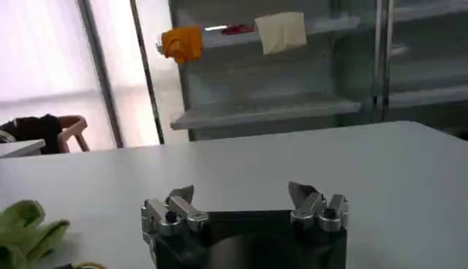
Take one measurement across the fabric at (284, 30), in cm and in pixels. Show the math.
True size ~ 18.8 cm
Edges: (260, 36), (304, 27)
Apparent size = sqrt((304 - 260)**2 + (36 - 27)**2) = 45 px
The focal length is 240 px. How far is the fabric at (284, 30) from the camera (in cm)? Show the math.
Depth = focal length * true size / apparent size = 240 * 18.8 / 45 = 100.3 cm
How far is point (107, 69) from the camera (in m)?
1.795
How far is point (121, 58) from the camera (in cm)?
174.9
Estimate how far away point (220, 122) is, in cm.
117.3
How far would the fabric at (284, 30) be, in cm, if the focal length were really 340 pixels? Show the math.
Depth = focal length * true size / apparent size = 340 * 18.8 / 45 = 142.0 cm
